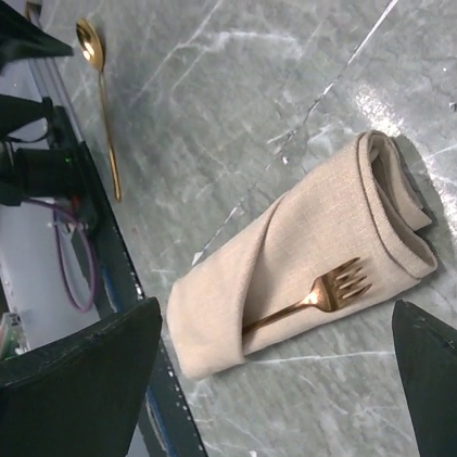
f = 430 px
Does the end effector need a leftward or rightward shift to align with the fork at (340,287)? right
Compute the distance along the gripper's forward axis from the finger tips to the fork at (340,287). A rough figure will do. 7 cm
